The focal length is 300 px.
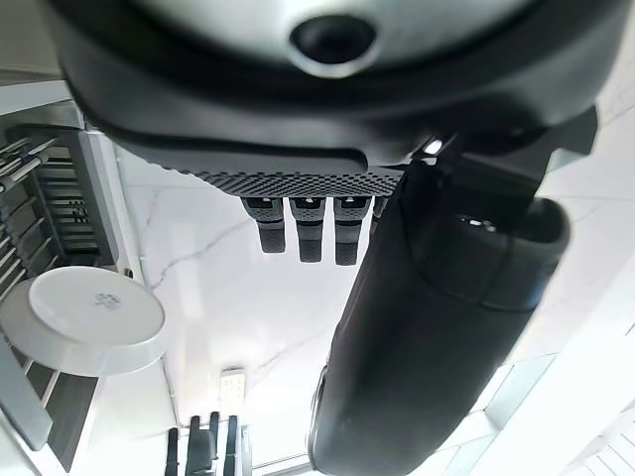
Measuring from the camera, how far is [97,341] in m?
0.351

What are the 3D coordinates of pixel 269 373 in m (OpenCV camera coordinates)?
(-0.206, 0.408, 0.995)

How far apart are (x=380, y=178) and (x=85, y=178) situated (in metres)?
0.549

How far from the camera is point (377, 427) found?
7.8cm

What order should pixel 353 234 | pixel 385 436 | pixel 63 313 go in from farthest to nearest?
pixel 63 313
pixel 353 234
pixel 385 436

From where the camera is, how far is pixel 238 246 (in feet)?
2.375

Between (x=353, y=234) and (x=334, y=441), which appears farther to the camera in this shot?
(x=353, y=234)

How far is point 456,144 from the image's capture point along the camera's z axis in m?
0.057

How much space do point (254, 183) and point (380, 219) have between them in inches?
2.31

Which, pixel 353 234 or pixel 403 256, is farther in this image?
pixel 353 234

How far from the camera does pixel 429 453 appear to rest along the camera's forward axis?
3.13 inches

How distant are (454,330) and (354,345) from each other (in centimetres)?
2.4

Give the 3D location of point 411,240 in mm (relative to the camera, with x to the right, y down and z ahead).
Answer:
(16, -2, 60)

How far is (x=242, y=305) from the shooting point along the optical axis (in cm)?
81.4

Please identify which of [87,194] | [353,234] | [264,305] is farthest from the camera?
[264,305]

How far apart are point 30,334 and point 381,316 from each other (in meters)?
0.434

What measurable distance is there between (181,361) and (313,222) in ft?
2.728

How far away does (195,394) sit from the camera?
0.916 meters

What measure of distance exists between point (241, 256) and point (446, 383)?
71.7cm

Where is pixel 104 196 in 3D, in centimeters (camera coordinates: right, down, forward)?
(-36.8, -8.8, 48.6)

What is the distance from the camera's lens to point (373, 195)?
142 millimetres

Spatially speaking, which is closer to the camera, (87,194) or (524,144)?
(524,144)

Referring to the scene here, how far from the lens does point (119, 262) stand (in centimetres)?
53.1
